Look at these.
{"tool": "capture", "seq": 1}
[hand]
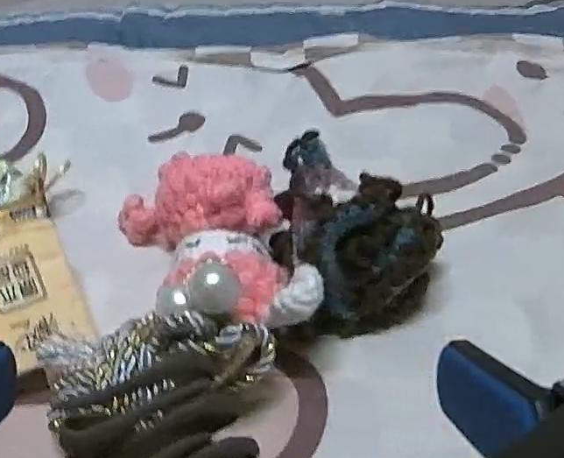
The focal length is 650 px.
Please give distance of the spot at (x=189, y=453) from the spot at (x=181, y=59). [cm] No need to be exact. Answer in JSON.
{"value_cm": 30}

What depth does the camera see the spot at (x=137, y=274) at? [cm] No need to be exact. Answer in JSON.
{"value_cm": 32}

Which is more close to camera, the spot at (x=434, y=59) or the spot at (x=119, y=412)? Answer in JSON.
{"value": "spot at (x=119, y=412)"}

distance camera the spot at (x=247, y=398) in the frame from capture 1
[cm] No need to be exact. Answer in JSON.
{"value_cm": 26}

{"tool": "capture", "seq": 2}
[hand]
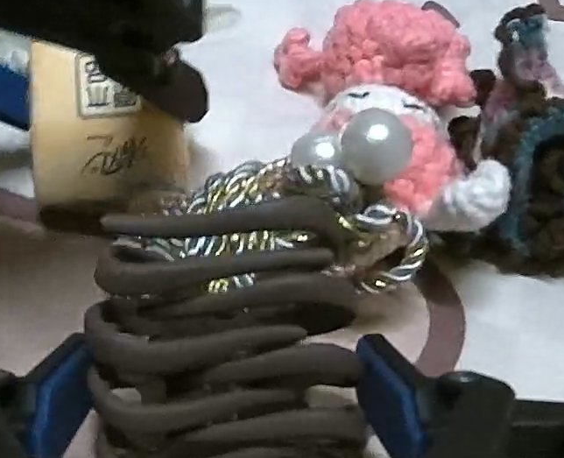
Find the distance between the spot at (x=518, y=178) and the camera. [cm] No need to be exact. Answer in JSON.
{"value_cm": 19}

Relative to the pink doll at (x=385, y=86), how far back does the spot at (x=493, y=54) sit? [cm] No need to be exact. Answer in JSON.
{"value_cm": 8}

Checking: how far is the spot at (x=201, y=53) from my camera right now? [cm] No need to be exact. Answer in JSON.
{"value_cm": 28}

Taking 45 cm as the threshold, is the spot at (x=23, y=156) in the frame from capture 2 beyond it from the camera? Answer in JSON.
{"value": false}

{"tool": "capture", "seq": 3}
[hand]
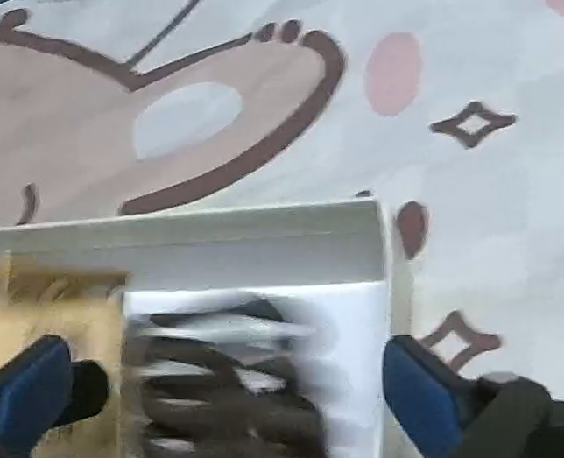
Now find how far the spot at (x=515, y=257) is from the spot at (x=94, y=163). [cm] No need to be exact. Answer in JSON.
{"value_cm": 23}

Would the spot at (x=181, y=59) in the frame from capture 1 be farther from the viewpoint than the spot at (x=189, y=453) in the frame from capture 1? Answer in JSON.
{"value": true}

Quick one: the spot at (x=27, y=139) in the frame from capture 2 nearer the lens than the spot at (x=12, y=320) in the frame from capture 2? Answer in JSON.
{"value": false}

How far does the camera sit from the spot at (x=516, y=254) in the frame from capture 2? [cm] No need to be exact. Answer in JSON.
{"value_cm": 21}

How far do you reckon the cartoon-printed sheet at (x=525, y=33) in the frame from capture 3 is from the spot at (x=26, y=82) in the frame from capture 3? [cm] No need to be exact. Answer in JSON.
{"value_cm": 32}

